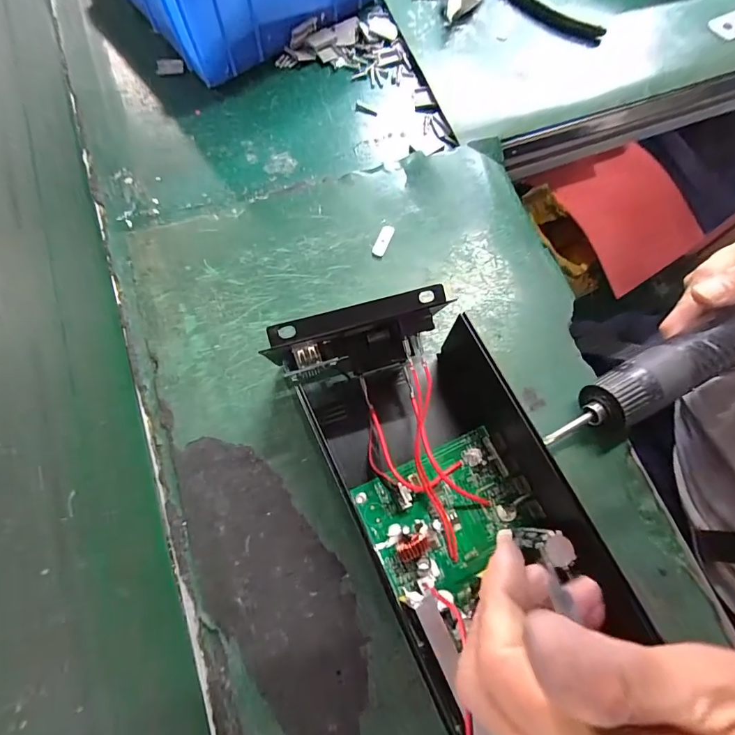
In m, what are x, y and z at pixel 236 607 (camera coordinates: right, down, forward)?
(-0.073, 0.134, 0.239)

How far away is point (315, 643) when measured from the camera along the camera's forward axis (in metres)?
0.233

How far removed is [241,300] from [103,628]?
215mm

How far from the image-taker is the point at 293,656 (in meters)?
0.231

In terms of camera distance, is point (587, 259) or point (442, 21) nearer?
point (442, 21)

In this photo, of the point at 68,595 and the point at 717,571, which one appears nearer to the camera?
the point at 68,595

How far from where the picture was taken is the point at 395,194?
326mm

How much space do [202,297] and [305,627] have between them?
21.8 centimetres

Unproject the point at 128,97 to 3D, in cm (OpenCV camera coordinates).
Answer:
(-19.9, -22.6, 35.7)

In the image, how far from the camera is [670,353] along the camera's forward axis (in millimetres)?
264

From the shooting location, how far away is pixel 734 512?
35.5 centimetres

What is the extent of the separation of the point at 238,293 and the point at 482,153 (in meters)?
0.216

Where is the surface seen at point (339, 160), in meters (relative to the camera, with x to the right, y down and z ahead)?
(-0.022, -0.163, 0.337)

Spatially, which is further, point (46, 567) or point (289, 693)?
point (46, 567)

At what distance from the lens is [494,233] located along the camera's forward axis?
31.3cm

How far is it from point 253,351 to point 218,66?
0.241m

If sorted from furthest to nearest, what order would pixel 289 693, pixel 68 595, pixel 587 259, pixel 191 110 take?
pixel 587 259 > pixel 191 110 > pixel 68 595 > pixel 289 693

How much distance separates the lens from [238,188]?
0.329 meters

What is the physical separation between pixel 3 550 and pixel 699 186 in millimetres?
1113

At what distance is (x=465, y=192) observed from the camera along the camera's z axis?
1.059ft

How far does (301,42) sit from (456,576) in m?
0.428

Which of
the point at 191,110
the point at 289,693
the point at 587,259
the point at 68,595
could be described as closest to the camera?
the point at 289,693

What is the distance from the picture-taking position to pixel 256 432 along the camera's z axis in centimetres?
26.9
